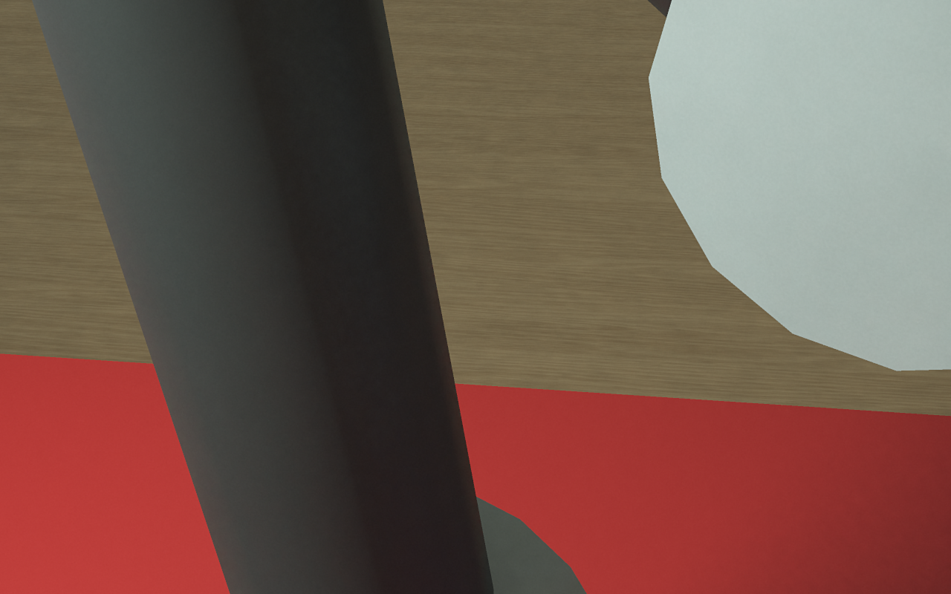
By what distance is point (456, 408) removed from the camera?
0.335m

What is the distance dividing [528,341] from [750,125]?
1.785 meters

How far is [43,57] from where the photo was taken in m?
3.207

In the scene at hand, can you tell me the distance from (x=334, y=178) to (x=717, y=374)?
5.693 ft

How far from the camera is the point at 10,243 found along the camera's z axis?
2.329 metres

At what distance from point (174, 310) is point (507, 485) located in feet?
1.469

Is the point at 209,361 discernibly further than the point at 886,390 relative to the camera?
No

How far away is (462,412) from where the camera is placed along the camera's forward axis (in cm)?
75.9

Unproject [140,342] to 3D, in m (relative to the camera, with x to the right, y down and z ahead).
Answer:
(-0.615, 0.084, 2.027)

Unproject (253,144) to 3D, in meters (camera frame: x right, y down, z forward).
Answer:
(-0.051, -0.035, 0.253)

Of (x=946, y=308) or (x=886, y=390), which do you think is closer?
(x=946, y=308)

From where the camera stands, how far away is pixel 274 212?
0.857 feet

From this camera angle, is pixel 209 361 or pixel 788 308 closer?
pixel 788 308

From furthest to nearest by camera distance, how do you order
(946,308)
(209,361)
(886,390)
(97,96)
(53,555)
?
1. (886,390)
2. (53,555)
3. (209,361)
4. (97,96)
5. (946,308)

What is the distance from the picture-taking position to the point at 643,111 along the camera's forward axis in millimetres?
2858

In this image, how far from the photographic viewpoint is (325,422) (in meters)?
0.289

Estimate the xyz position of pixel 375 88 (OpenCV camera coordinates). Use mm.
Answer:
(-25, -51, 272)

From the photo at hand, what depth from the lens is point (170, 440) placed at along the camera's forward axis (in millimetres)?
737

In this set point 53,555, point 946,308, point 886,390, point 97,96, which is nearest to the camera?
point 946,308

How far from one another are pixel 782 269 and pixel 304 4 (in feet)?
0.405

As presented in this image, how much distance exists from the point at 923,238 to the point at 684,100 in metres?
0.059

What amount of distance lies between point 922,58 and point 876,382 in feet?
5.959

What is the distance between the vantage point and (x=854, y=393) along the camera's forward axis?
6.180 ft
